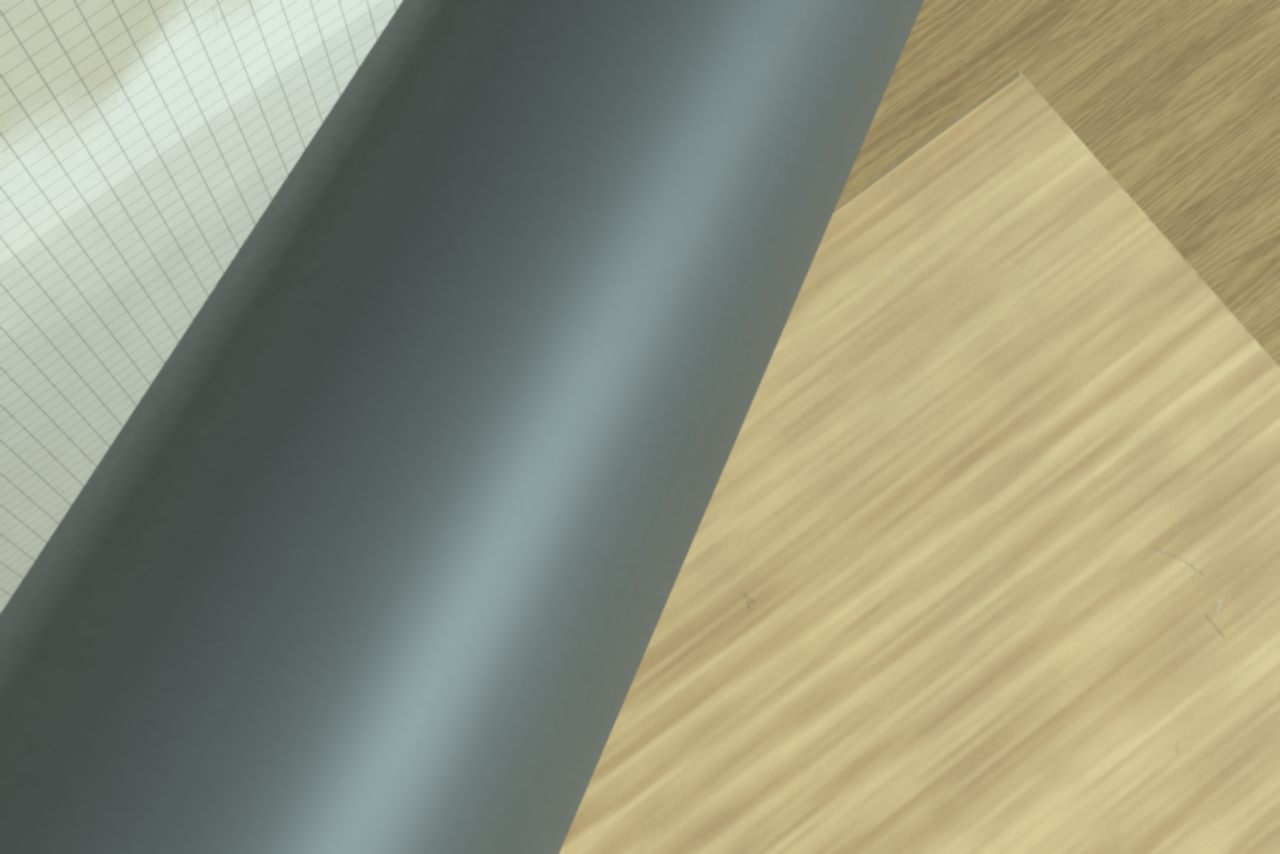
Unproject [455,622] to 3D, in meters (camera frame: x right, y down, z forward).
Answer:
(-0.015, 0.016, 0.182)

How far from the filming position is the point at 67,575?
18.3 cm

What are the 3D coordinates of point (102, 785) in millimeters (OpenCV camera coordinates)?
(-39, 26, 165)

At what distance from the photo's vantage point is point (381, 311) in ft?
0.641

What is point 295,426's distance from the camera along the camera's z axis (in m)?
0.187

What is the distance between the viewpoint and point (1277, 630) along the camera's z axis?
0.640m

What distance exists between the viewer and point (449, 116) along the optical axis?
212 mm

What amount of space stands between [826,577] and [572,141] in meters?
0.442

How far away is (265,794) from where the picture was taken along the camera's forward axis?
0.167 metres

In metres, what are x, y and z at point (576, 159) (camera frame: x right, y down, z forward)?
(-0.006, -0.025, 0.209)

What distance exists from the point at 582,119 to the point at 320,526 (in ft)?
0.172

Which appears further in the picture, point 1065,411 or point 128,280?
point 128,280

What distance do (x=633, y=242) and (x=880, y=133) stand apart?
128.8 cm

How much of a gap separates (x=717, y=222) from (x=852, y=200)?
462mm

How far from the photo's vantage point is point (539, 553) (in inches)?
7.44

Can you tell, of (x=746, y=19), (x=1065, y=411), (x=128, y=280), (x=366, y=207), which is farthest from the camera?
(x=128, y=280)

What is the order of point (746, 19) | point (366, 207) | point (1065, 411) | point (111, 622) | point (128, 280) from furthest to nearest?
point (128, 280)
point (1065, 411)
point (746, 19)
point (366, 207)
point (111, 622)

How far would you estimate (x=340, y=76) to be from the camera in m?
0.869

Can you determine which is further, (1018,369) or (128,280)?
(128,280)

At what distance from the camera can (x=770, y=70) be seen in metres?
0.228

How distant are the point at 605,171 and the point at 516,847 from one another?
0.210 ft

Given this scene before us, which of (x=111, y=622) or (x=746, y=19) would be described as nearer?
(x=111, y=622)

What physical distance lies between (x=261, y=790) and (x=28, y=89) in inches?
23.55
